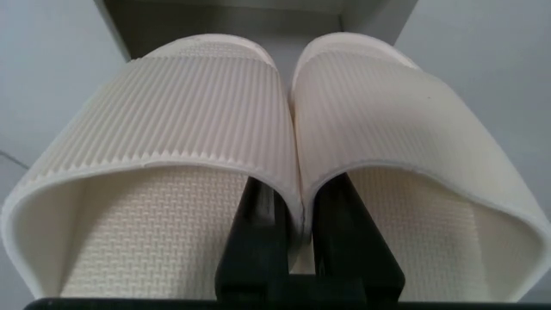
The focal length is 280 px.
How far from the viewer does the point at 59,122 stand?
376mm

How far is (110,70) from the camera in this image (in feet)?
0.990

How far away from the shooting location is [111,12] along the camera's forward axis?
10.29 inches

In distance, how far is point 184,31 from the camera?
52.7 centimetres
